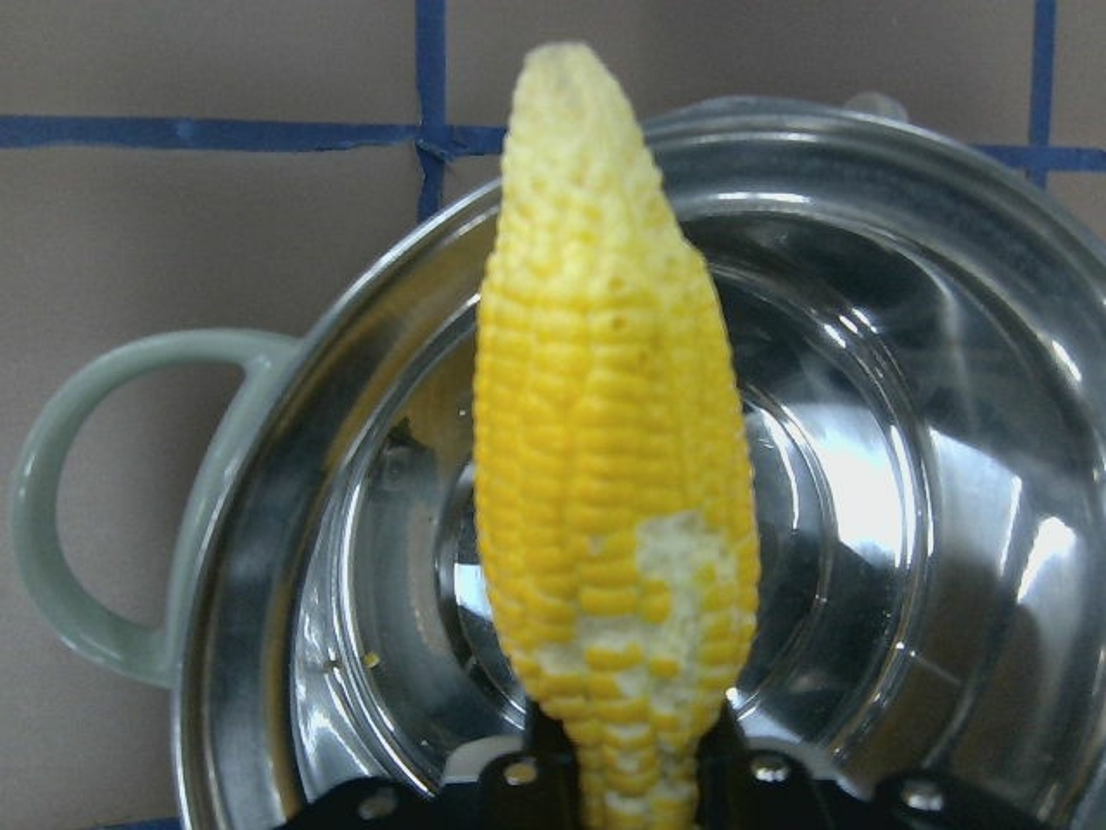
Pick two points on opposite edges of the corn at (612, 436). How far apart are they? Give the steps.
True size ≈ 4.3 cm
Opposite edges: (476, 449), (743, 425)
Apparent size = sqrt((743 - 476)^2 + (449 - 425)^2) = 268 px
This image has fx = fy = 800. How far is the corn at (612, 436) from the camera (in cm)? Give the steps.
Distance = focal length * true size / apparent size = 800 * 4.3 / 268 = 12.8 cm
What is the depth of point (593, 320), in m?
0.115
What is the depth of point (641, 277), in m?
0.115
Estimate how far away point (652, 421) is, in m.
0.118
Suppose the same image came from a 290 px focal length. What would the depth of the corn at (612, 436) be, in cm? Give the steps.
Distance = focal length * true size / apparent size = 290 * 4.3 / 268 = 4.7 cm
